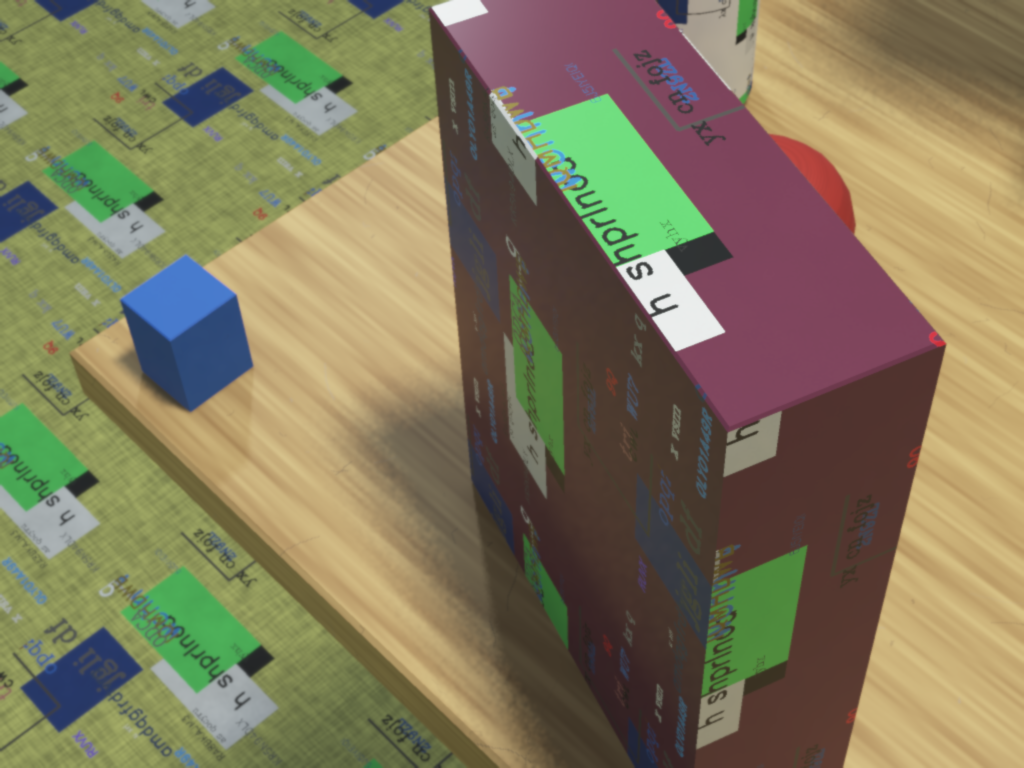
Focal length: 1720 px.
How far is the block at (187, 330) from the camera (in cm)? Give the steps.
Real span ≈ 5.2 cm
Endpoints: (152, 277), (225, 385)
Span in pixels = √((225 - 152)² + (385 - 277)²) = 130 px
Distance from the camera = focal length · real span / span in pixels = 1720 · 5.2 / 130 = 68.8 cm
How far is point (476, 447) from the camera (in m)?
0.619
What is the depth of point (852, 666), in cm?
50.0
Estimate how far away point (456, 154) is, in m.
0.504
